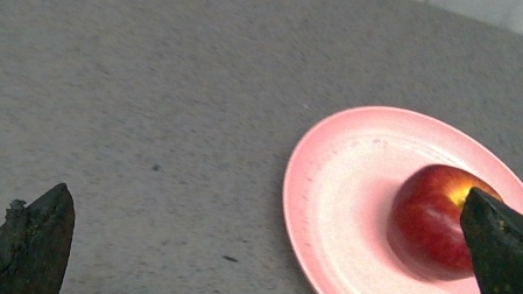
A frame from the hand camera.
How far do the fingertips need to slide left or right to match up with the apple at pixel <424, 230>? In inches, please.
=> 5.1 in right.
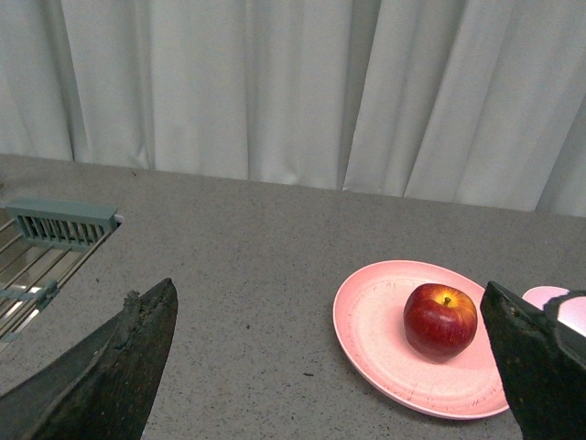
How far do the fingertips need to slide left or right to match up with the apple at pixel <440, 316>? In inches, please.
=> 5.8 in right.
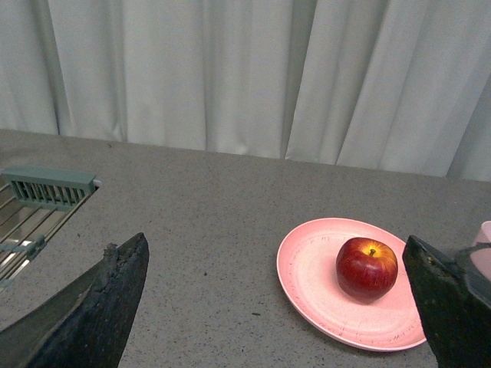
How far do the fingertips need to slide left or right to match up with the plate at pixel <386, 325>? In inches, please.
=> 6.7 in right.
